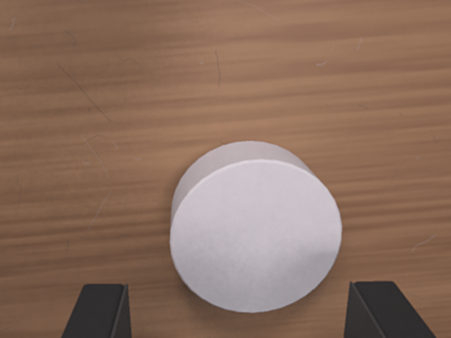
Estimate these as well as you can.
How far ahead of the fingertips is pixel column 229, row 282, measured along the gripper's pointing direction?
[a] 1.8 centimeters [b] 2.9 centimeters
a
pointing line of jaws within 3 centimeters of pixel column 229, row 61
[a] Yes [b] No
b
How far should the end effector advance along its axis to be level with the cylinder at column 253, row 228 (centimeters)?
1.9 centimeters
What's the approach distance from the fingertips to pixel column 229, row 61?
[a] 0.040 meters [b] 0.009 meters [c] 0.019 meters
a
